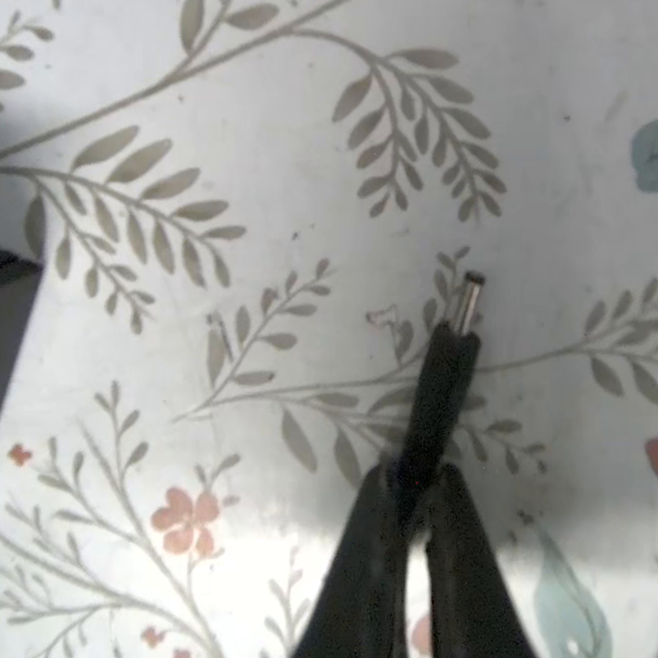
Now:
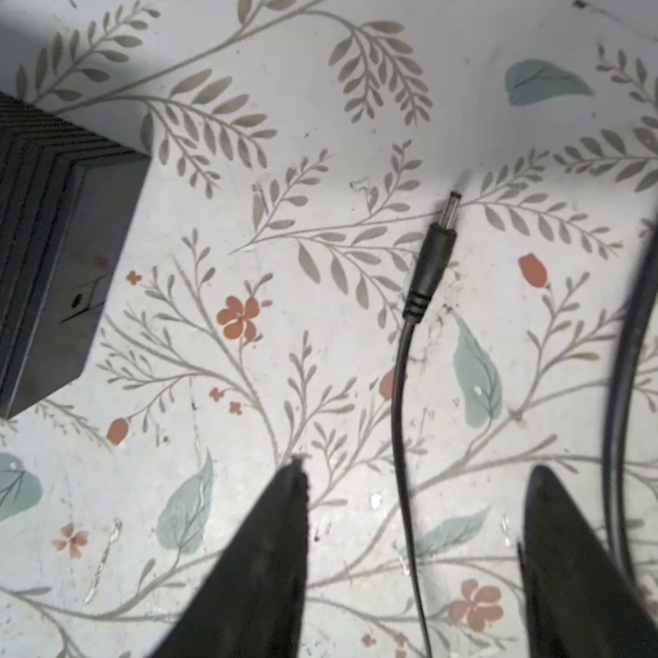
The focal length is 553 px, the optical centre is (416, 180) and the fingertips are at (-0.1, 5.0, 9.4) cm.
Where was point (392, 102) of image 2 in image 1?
[437, 183]
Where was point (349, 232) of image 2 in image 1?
[365, 392]
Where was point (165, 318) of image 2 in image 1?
[70, 518]
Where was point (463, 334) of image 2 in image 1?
[550, 559]
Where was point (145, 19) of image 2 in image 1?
[29, 43]
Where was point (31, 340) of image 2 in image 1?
out of view
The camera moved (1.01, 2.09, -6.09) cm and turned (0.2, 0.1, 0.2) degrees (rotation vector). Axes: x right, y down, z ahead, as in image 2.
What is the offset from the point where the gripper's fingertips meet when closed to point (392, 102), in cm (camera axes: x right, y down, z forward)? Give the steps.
In image 1: (437, 183)
Lens distortion: small
Corrected for the turn = (437, 183) rotated by (-0.2, -0.1, -0.2) degrees = (436, 185)
Disparity in y = 185 − 102 = 83 px
Pixels from centre = 185 − 180 = 5 px
Depth = (focal length × move down − pixels from centre × move ahead) ÷ disparity = (553 × 2.09 − 5 × (-6.09)) ÷ 83 = (1155.77 − (-30.45)) ÷ 83 = 1186.22 ÷ 83 = 14.3 cm
Right of the camera = (x − centre x) × depth ÷ focal length = (392 − 416) × 14.3 ÷ 553 = -0.6 cm
Down from the camera = (y − centre y) × depth ÷ focal length = (102 − 180) × 14.3 ÷ 553 = -2.0 cm
Offset = (right, down, depth) − fingertips = (-0.6, -2.0, 14.3) − (-0.1, 5.0, 9.4) = (-0.5, -7.0, 4.9) cm
Between the fingers? no
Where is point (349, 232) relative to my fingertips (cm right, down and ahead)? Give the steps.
In image 1: (365, 392)
Lens distortion: small
Corrected for the turn = (365, 392) rotated by (-0.2, -0.1, -0.2) degrees = (365, 394)
Disparity in y = 394 − 232 = 162 px
Pixels from centre = 394 − 180 = 214 px
Depth = (focal length × move down − pixels from centre × move ahead) ÷ disparity = (553 × 2.09 − 214 × (-6.09)) ÷ 162 = (1155.77 − (-1303.26)) ÷ 162 = 2459.03 ÷ 162 = 15.2 cm
Right of the camera = (x − centre x) × depth ÷ focal length = (349 − 416) × 15.2 ÷ 553 = -1.8 cm
Down from the camera = (y − centre y) × depth ÷ focal length = (232 − 180) × 15.2 ÷ 553 = 1.4 cm
Offset = (right, down, depth) − fingertips = (-1.8, 1.4, 15.2) − (-0.1, 5.0, 9.4) = (-1.7, -3.6, 5.8) cm
Between the fingers? no
